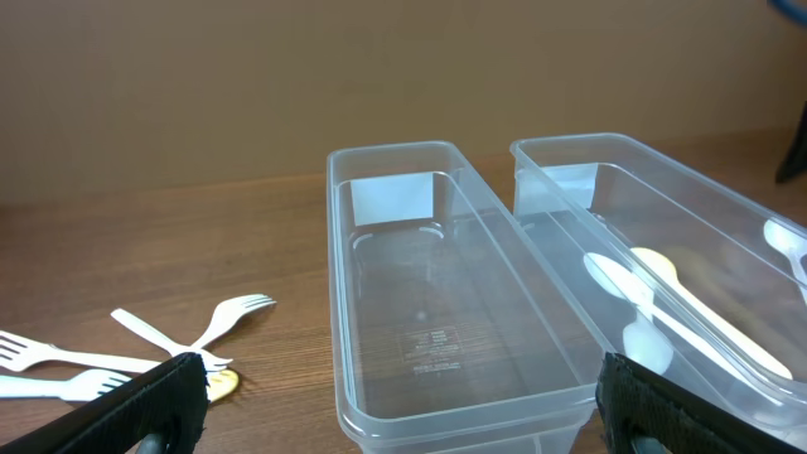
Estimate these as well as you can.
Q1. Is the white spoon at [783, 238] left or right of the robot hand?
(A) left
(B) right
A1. B

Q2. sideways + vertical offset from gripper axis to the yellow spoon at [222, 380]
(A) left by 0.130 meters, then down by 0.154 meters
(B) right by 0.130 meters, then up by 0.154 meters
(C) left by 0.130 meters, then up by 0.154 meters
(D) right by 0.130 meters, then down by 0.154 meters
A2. A

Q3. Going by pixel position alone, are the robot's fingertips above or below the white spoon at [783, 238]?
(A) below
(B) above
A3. A

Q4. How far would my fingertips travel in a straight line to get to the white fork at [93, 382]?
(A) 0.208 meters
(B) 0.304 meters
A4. B

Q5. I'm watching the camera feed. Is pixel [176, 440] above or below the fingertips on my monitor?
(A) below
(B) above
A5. A

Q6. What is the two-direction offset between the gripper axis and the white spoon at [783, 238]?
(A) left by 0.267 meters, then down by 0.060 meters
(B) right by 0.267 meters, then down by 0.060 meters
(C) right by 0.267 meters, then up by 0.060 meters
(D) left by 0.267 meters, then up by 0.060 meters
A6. B

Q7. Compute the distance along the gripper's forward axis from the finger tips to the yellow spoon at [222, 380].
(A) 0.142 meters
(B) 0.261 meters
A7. A

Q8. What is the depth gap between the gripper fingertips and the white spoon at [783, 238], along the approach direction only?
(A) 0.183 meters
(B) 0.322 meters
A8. A

